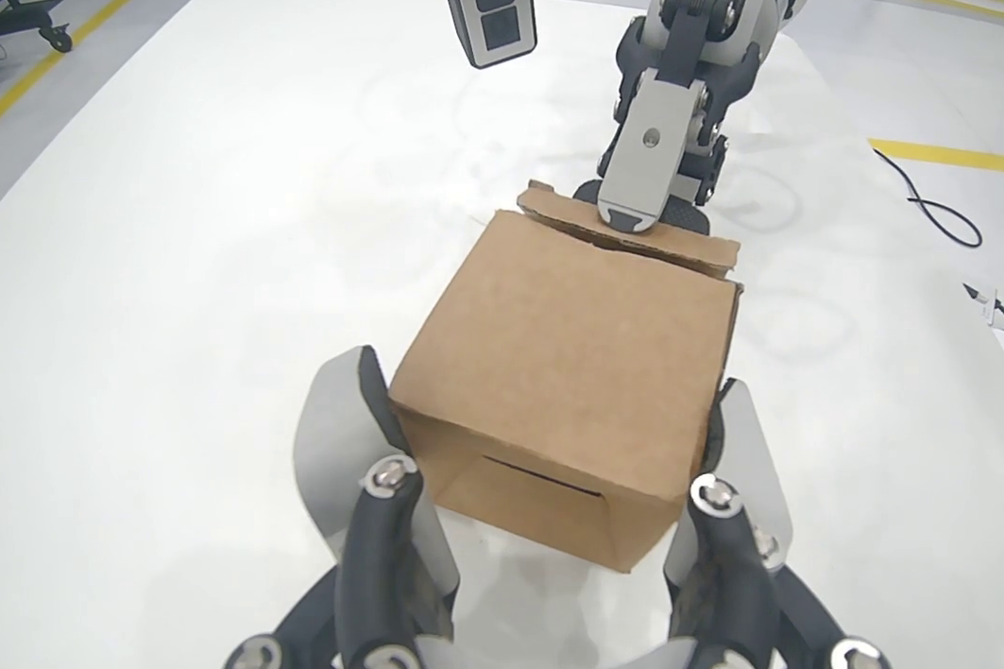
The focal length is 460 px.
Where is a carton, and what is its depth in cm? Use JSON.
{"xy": [569, 336], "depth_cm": 12.2}
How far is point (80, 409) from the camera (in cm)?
18.0
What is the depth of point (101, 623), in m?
0.14
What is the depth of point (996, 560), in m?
0.19
